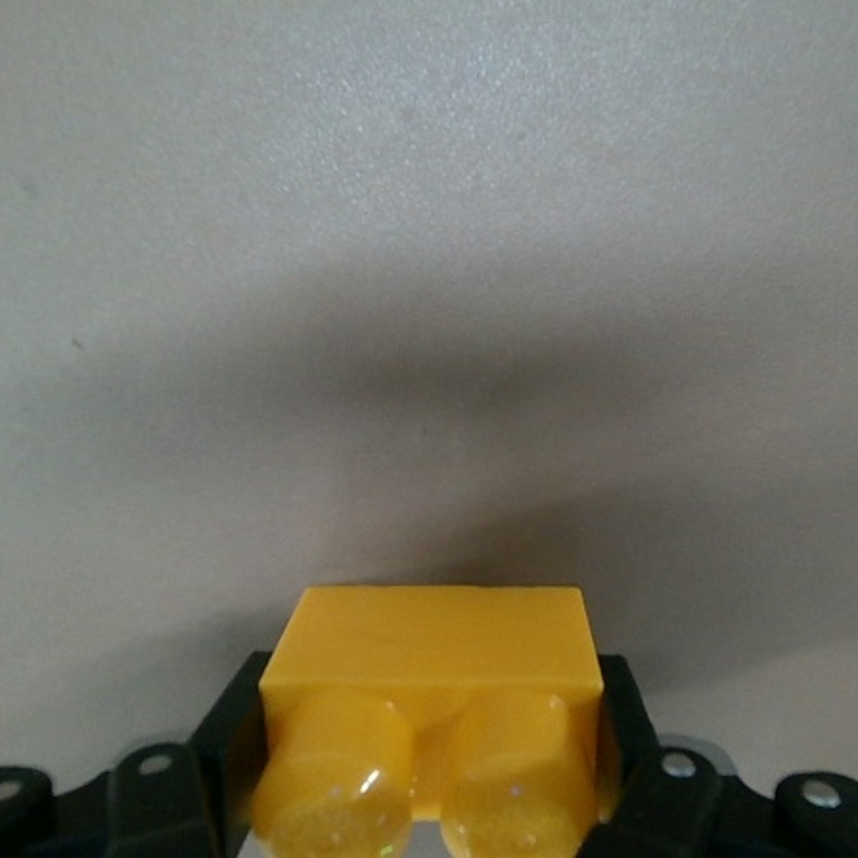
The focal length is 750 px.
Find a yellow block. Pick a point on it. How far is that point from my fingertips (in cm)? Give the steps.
Where the fingertips would meet: pixel (438, 687), depth ≈ 16.4 cm
Yellow block: pixel (422, 703), depth ≈ 13.1 cm
Forward = object depth - fingertip depth = 13.1 - 16.4 = -3.3 cm
Right of the fingertips ≈ -0.1 cm
Down from the fingertips ≈ -0.9 cm
Straight-line distance = √(forward² + right² + down²) = √((-3.3)² + (-0.1)² + (-0.9)²) = 3.4 cm
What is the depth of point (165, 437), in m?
0.16
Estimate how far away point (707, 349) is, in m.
0.15
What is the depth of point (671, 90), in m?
0.14
